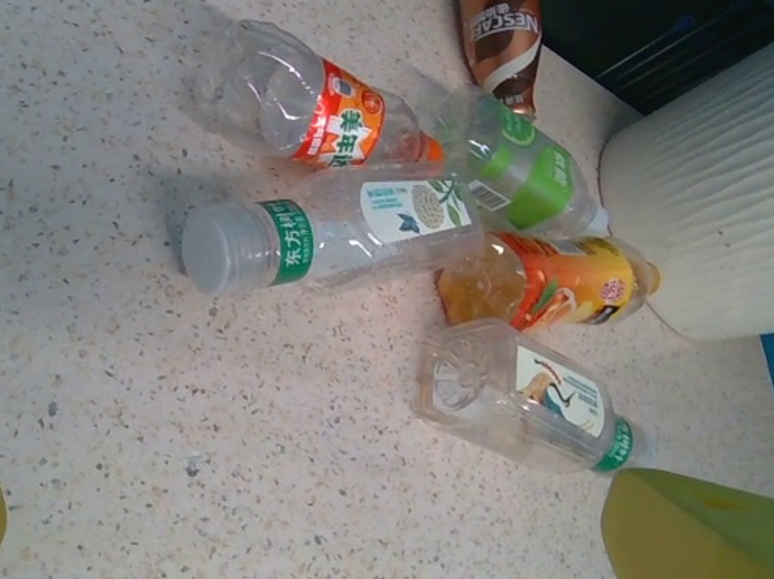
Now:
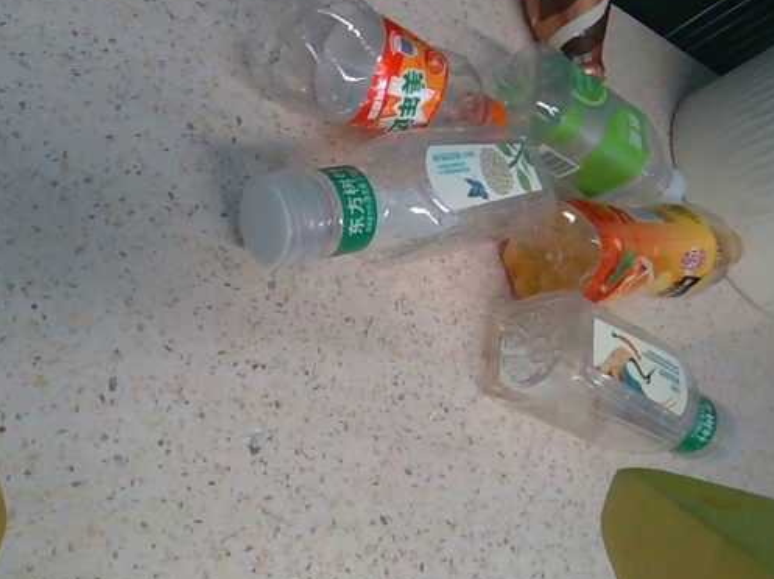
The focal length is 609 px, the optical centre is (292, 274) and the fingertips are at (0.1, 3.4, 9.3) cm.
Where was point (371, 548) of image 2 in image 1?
[305, 567]
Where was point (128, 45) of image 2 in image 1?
[77, 78]
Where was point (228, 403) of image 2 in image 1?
[167, 427]
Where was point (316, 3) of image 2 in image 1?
[259, 46]
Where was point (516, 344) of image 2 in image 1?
[448, 369]
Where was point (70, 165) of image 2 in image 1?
[16, 194]
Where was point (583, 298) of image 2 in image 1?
[508, 326]
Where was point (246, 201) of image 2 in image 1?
[188, 232]
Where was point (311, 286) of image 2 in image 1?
[251, 313]
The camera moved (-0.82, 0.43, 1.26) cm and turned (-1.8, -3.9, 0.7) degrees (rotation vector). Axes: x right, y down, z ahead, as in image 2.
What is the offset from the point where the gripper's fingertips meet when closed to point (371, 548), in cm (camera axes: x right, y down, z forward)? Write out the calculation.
Same point in image 1: (305, 567)
Lens distortion: small
Without the rotation = (305, 567) rotated by (1.8, 3.9, -0.7) degrees = (350, 544)
Disparity in x = 350 - 371 = -21 px
Pixels from centre = 350 - 292 = 58 px
Depth = (focal length * move right - pixels from centre * move ahead) / disparity = (609 * (-0.82) - 58 * 1.26) / (-21) = (-499.38 - 73.08) / (-21) = -572.46 / (-21) = 27.3 cm
Right of the camera: about 3.5 cm
Down from the camera: about 12.4 cm
From the fingertips = (right, down, depth) - fingertips = (3.5, 12.4, 27.3) - (0.1, 3.4, 9.3) = (3.4, 9.0, 18.0) cm
Would the fingertips close on that exact spot? no
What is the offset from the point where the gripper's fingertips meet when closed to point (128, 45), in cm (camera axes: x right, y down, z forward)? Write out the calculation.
Same point in image 1: (77, 78)
Lens distortion: small
Without the rotation = (77, 78) rotated by (1.8, 3.9, -0.7) degrees = (118, 64)
Disparity in y = 64 - 45 = 19 px
Pixels from centre = 64 - 274 = -210 px
Depth = (focal length * move down - pixels from centre * move ahead) / disparity = (609 * 0.43 - (-210) * 1.26) / 19 = (261.87 - (-264.6)) / 19 = 526.47 / 19 = 27.7 cm
Right of the camera = (x - centre x) * depth / focal length = (128 - 292) * 27.7 / 609 = -7.5 cm
Down from the camera = (y - centre y) * depth / focal length = (45 - 274) * 27.7 / 609 = -10.4 cm
From the fingertips = (right, down, depth) - fingertips = (-7.5, -10.4, 27.7) - (0.1, 3.4, 9.3) = (-7.6, -13.8, 18.4) cm
Would the fingertips close on that exact spot? no
